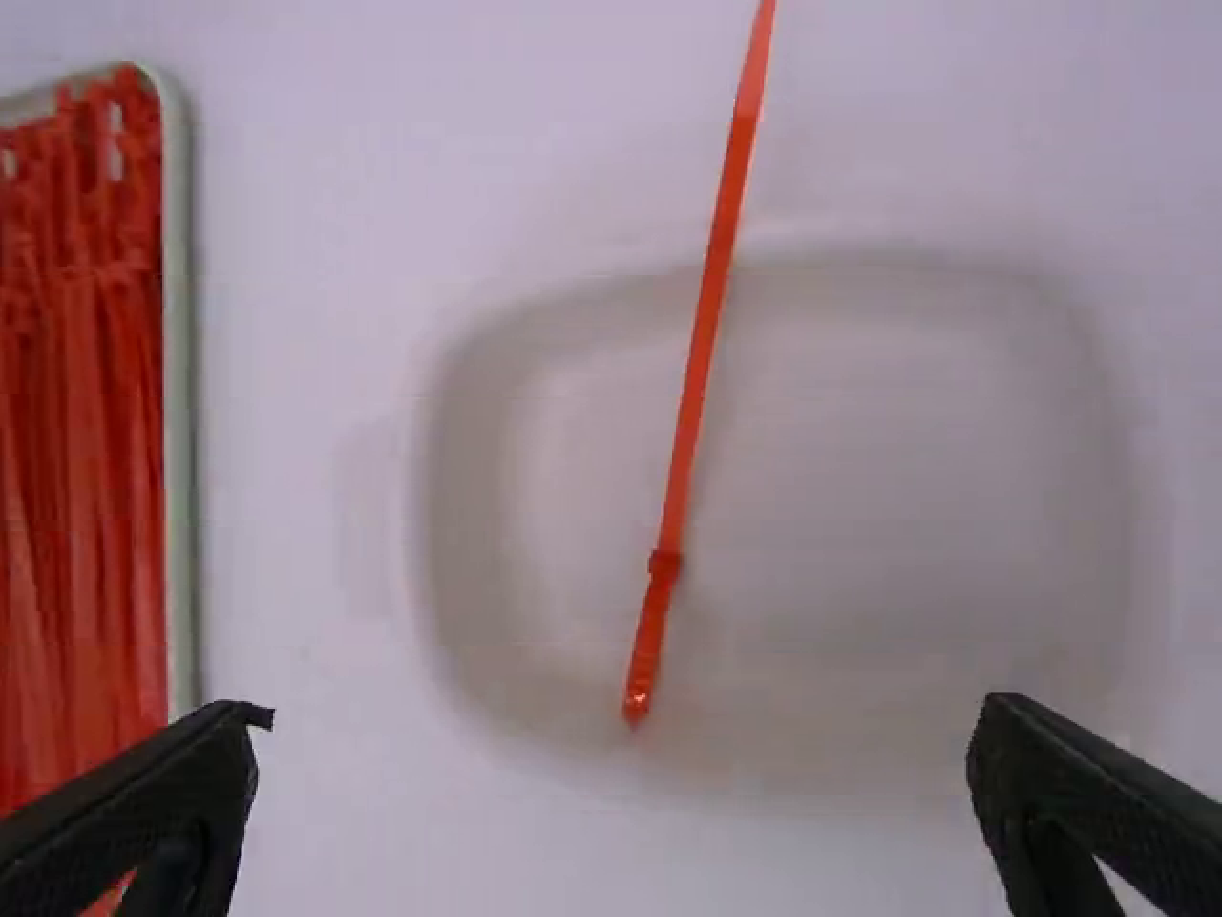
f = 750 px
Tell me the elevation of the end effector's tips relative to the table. The tips are 13.5 cm up.
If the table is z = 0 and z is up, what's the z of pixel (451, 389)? Its height is 3.4 cm.
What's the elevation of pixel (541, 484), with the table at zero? It's 0.0 cm up.
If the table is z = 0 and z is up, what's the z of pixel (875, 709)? Its height is 0.0 cm.
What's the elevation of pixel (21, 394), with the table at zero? Its height is 1.7 cm.
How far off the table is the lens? It's 22.6 cm up.
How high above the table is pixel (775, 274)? It's 2.1 cm up.
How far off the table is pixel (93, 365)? It's 1.9 cm up.
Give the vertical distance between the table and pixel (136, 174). It's 1.6 cm up.
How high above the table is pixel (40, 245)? Its height is 1.8 cm.
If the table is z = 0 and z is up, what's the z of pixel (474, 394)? It's 2.5 cm up.
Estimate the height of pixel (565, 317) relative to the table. Its height is 2.3 cm.
